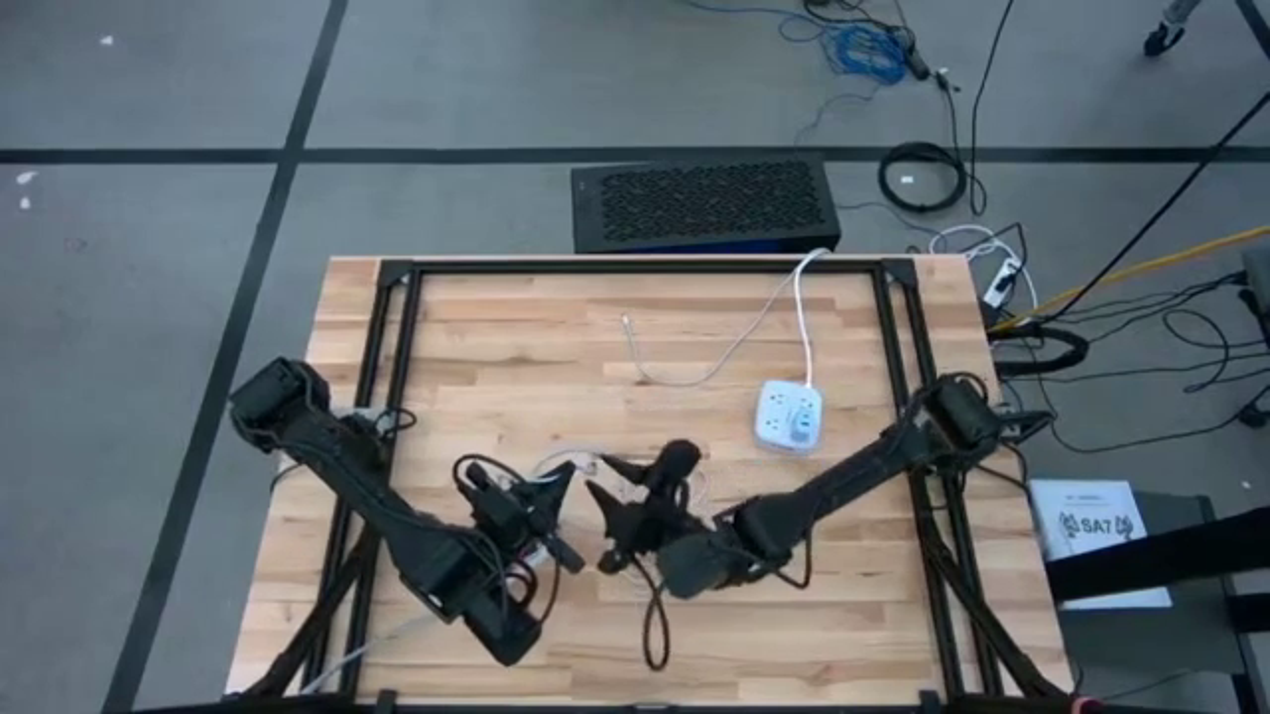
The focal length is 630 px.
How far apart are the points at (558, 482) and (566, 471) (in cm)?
1.8
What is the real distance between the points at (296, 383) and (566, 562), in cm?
34.8
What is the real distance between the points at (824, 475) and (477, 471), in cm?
40.2
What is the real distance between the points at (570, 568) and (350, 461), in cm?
25.9
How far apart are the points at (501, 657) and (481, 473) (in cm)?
20.6
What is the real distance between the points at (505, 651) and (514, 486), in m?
0.18
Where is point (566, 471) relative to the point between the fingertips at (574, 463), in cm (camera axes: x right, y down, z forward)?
-0.9, 0.8, -1.2
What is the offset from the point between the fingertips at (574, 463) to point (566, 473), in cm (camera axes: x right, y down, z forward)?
-0.8, 1.0, -1.3
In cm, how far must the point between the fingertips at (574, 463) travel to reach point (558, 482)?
3.4
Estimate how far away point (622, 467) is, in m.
0.78
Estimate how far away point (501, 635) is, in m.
0.65
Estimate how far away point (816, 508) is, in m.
0.68
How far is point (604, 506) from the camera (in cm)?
78.2
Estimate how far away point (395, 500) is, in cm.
65.1
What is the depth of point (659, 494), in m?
0.76
